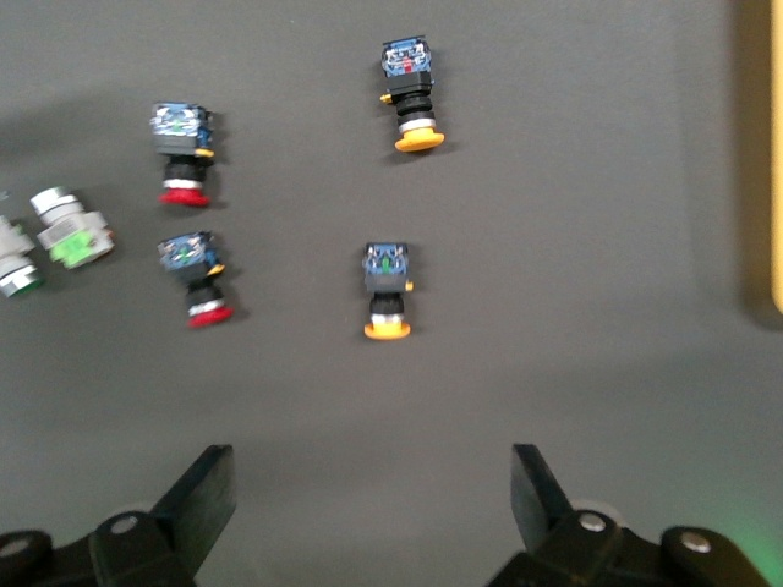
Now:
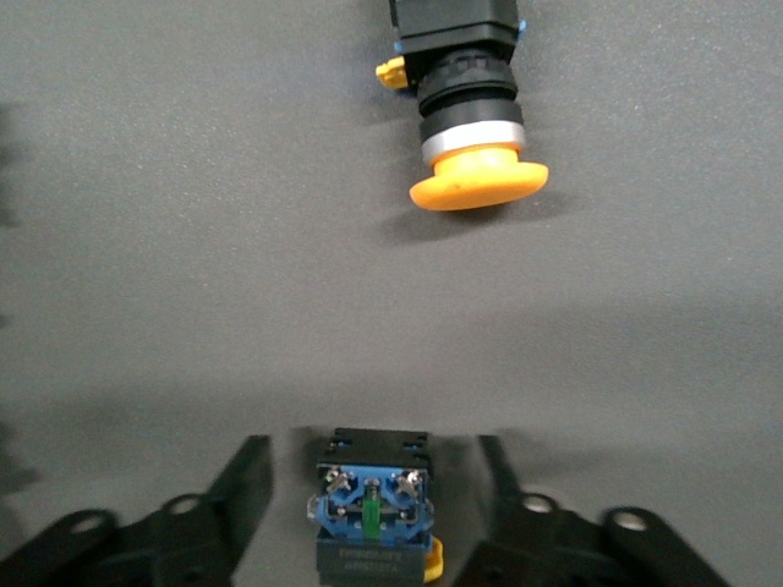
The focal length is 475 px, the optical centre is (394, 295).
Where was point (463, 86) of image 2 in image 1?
[411, 107]
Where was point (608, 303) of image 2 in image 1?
[473, 186]
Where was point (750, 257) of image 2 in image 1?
[527, 165]
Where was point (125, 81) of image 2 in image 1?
[277, 102]
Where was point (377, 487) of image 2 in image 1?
[387, 253]
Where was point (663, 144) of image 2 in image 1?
[492, 122]
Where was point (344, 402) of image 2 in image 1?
[371, 231]
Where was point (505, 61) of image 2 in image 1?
[427, 95]
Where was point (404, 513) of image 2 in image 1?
[397, 262]
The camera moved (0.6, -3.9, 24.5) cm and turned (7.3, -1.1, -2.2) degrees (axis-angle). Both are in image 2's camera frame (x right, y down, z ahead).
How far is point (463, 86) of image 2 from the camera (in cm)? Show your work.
Same point in image 1: (411, 107)
Lens distortion: small
Corrected for the turn = (411, 107) rotated by (-7.3, 1.1, 2.2) degrees = (425, 175)
Disparity in y = 175 - 86 = 89 px
Pixels from centre = 175 - 295 = -120 px
Depth = (focal length * move down - pixels from centre * move ahead) / disparity = (475 * (-3.9) - (-120) * 24.5) / 89 = (-1852.5 - (-2940)) / 89 = 1087.5 / 89 = 12.2 cm
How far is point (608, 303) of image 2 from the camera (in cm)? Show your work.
Same point in image 1: (473, 186)
Lens distortion: small
Corrected for the turn = (473, 186) rotated by (-7.3, 1.1, 2.2) degrees = (484, 251)
Disparity in x = 484 - 608 = -124 px
Pixels from centre = 484 - 394 = 90 px
Depth = (focal length * move right - pixels from centre * move ahead) / disparity = (475 * 0.6 - 90 * 24.5) / (-124) = (285 - 2205) / (-124) = -1920 / (-124) = 15.5 cm
